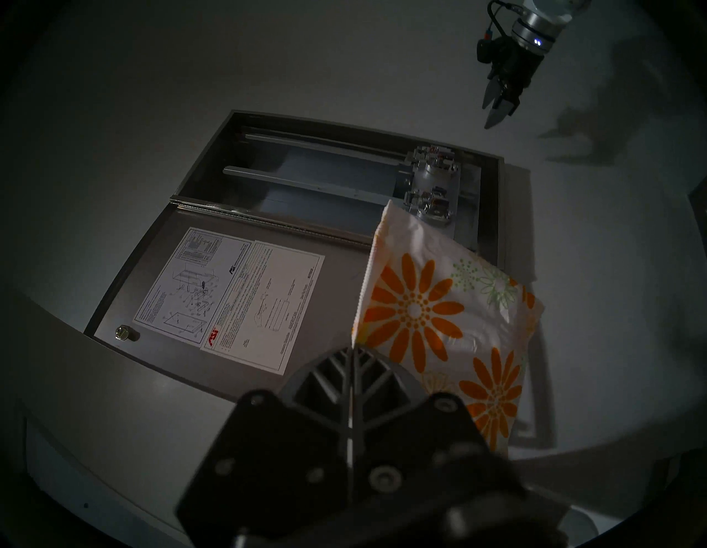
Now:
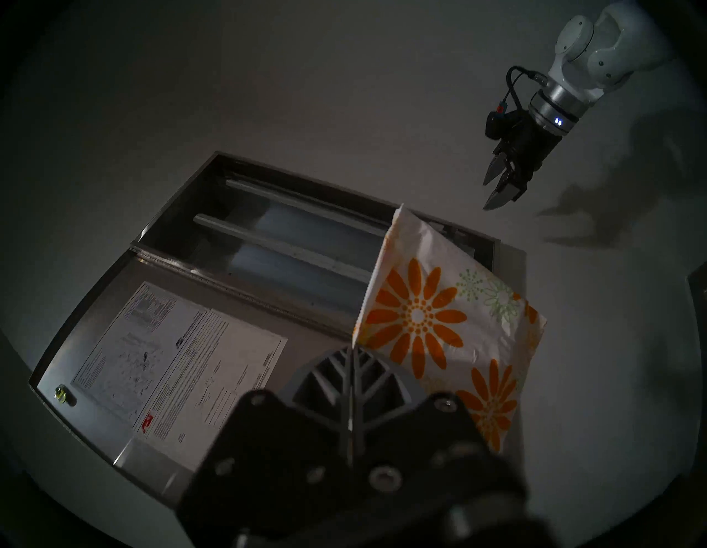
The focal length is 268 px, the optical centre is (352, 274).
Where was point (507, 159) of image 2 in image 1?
[500, 79]
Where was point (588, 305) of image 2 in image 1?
[592, 214]
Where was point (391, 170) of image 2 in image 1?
[396, 108]
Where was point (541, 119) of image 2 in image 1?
[523, 41]
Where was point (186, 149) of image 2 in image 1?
[200, 116]
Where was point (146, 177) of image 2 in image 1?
[168, 145]
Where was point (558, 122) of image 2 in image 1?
[537, 42]
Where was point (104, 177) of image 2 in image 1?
[126, 153]
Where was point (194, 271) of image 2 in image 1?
[233, 211]
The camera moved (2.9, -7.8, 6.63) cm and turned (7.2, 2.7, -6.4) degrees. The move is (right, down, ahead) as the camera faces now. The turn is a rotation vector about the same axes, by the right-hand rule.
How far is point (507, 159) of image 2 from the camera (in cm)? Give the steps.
Same point in image 1: (500, 79)
Lens distortion: too large to triangulate
Depth by eye ≈ 40.4 cm
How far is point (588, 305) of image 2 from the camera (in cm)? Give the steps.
Same point in image 1: (592, 214)
Lens distortion: too large to triangulate
Depth by eye ≈ 52.7 cm
